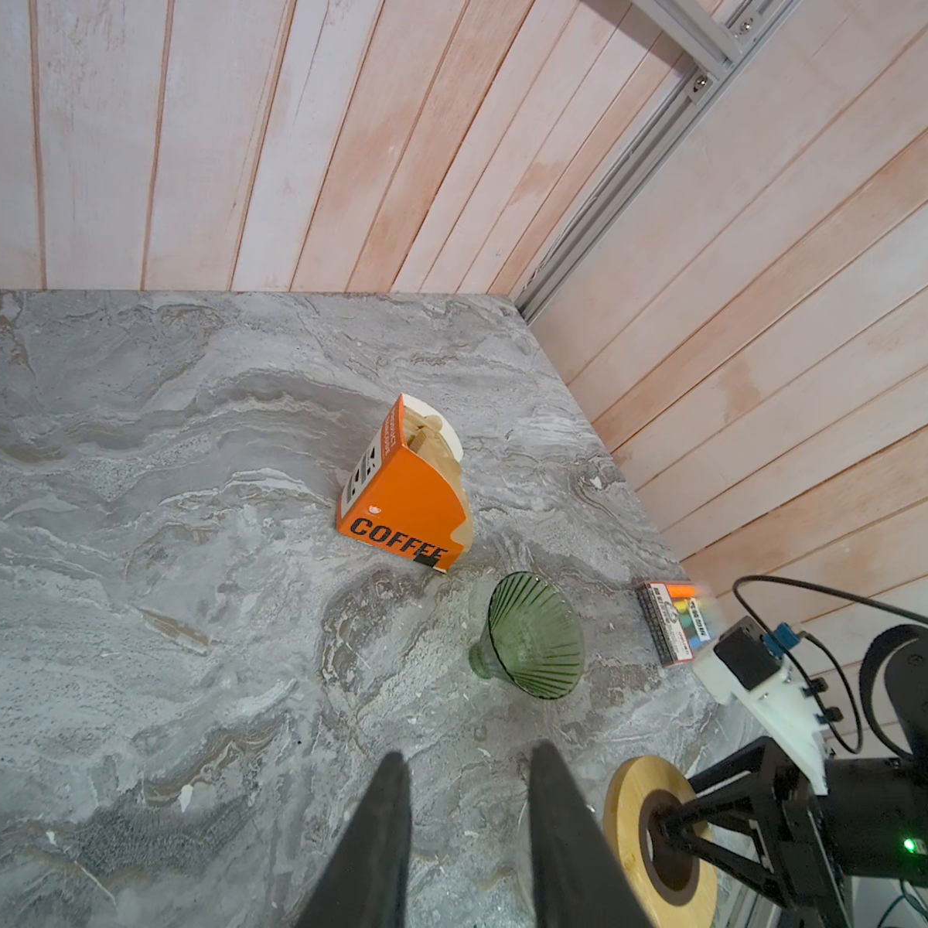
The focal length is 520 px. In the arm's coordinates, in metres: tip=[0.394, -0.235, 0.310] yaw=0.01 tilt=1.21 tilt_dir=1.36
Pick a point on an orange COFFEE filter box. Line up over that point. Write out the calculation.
Orange COFFEE filter box: pixel (404, 500)
Going straight down, the gripper lands at: (194, 885)
Offset right in the image ≈ 0.075 m
Offset up in the image ≈ 0.231 m
Image right, in the arm's axes = (cos(yaw), sin(yaw)) = (cos(0.01), sin(0.01)) = (1.000, 0.010)
Image up, in the arm's axes = (-sin(yaw), cos(yaw)) = (-0.010, 1.000)
Move = offset right × image right + offset up × image up = 0.075 × (1.000, 0.010) + 0.231 × (-0.010, 1.000) = (0.073, 0.232) m
New position = tip + move = (0.394, -0.235) + (0.073, 0.232) = (0.467, -0.003) m
Length of the move = √(0.073² + 0.232²) = 0.243 m
Lined up before moving (within 0.02 m)? 0.243 ≥ 0.02, so no
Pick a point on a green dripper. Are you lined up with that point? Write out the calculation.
Green dripper: pixel (527, 649)
Going straight down, the gripper lands at: (194, 885)
Offset right in the image ≈ 0.208 m
Offset up in the image ≈ 0.152 m
Image right, in the arm's axes = (cos(yaw), sin(yaw)) = (cos(0.01), sin(0.01)) = (1.000, 0.010)
Image up, in the arm's axes = (-sin(yaw), cos(yaw)) = (-0.010, 1.000)
Move = offset right × image right + offset up × image up = 0.208 × (1.000, 0.010) + 0.152 × (-0.010, 1.000) = (0.206, 0.154) m
New position = tip + move = (0.394, -0.235) + (0.206, 0.154) = (0.600, -0.081) m
Length of the move = √(0.206² + 0.154²) = 0.257 m
Lined up (within 0.02 m)? 0.257 ≥ 0.02, so no
